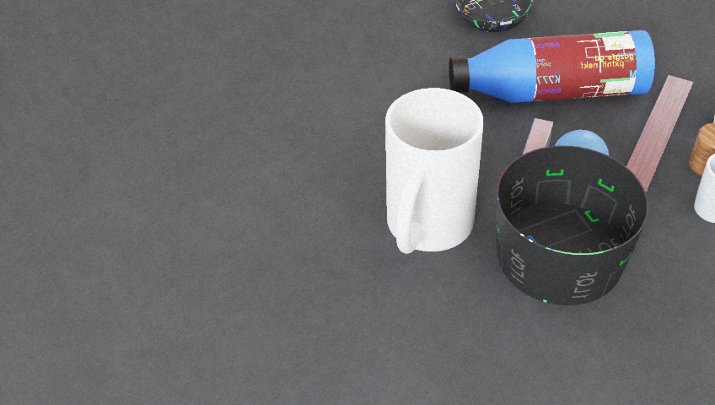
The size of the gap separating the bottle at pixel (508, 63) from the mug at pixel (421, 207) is 9.1 cm.
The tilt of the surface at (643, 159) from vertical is 90 degrees.
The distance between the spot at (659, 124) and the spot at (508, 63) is 13.5 cm.
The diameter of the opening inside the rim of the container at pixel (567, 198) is 9.9 cm.
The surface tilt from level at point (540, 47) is 8 degrees.
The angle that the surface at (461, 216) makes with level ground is 90 degrees.
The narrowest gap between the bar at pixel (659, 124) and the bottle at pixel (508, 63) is 1.1 cm.
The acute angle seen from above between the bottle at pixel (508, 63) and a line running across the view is 4 degrees.
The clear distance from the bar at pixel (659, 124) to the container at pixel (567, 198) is 3.6 cm.
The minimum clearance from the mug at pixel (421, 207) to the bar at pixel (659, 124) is 11.4 cm.
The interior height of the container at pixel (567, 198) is 5.5 cm.
